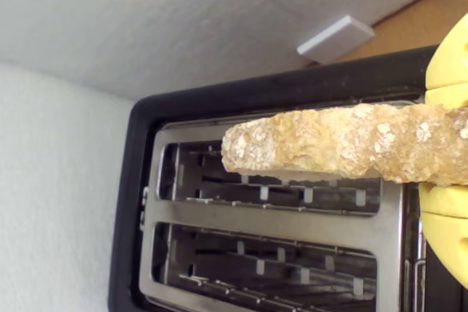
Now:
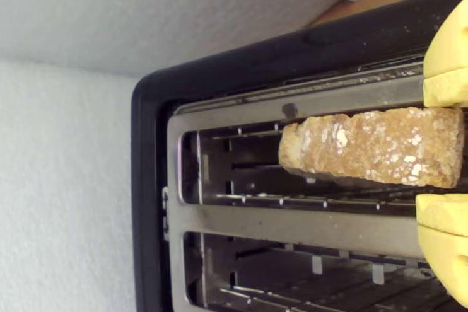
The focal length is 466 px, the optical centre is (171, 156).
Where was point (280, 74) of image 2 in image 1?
[243, 106]
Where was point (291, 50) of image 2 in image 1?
[252, 89]
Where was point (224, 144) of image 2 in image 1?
[198, 159]
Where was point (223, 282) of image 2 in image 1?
[183, 271]
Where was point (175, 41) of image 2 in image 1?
[174, 76]
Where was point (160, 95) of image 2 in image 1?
[153, 112]
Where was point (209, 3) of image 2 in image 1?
[204, 49]
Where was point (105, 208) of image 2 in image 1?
[95, 205]
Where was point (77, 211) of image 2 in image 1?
[72, 203]
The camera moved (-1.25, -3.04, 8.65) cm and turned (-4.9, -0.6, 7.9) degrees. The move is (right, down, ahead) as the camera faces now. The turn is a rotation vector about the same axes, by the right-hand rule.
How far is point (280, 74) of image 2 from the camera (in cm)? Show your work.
Same point in image 1: (243, 106)
Lens distortion: small
Without the rotation = (243, 106) rotated by (4.9, 0.6, -7.9) degrees = (239, 55)
Shift in x = 239 - 280 = -41 px
Pixels from centre = 239 - 171 = 68 px
Depth = (focal length · move right - pixels from centre · move ahead) / shift = (466 · (-1.25) - 68 · 8.65) / (-41) = (-582.5 - 588.2) / (-41) = -1170.7 / (-41) = 28.6 cm
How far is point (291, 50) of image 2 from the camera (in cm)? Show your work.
Same point in image 1: (252, 89)
Lens distortion: small
Without the rotation = (252, 89) rotated by (4.9, 0.6, -7.9) degrees = (246, 37)
Shift in x = 246 - 291 = -45 px
Pixels from centre = 246 - 171 = 75 px
Depth = (focal length · move right - pixels from centre · move ahead) / shift = (466 · (-1.25) - 75 · 8.65) / (-45) = (-582.5 - 648.75) / (-45) = -1231.25 / (-45) = 27.4 cm
